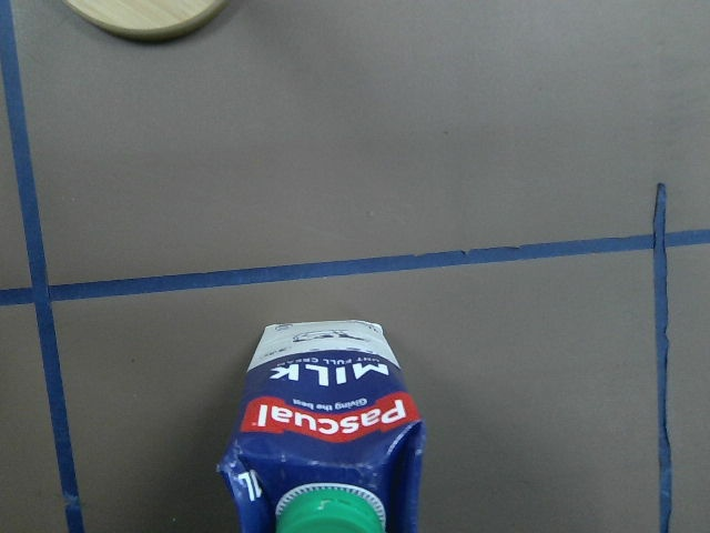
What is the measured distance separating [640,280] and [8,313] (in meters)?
0.406

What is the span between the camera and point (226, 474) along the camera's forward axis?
15.0cm

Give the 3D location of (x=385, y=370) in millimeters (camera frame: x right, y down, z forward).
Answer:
(12, 39, 199)

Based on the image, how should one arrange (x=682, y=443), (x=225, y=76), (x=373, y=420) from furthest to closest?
(x=682, y=443), (x=225, y=76), (x=373, y=420)

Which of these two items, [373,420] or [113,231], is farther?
[113,231]

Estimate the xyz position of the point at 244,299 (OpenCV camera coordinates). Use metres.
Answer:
(-0.070, 0.019, 0.327)

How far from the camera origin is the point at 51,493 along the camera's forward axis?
329 mm

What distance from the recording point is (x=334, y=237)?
0.327 meters

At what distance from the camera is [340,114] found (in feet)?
1.052

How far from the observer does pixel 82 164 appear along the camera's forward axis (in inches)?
12.27

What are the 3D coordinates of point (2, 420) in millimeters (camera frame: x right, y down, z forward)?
(-221, 95, 322)

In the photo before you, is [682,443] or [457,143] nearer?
[457,143]

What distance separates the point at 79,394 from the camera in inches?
12.77

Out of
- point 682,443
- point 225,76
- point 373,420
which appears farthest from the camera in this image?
point 682,443

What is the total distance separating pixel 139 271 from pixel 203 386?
0.083 meters

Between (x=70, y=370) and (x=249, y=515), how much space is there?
0.739 ft

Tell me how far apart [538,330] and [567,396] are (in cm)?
5.1

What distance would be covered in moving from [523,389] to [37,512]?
0.326m

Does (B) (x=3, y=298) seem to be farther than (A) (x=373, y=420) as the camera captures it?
Yes

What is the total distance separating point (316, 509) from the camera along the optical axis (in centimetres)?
14.4

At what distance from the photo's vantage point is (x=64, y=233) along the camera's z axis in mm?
315

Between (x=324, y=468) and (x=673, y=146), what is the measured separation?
1.051 feet

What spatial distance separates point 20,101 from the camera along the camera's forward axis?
306mm
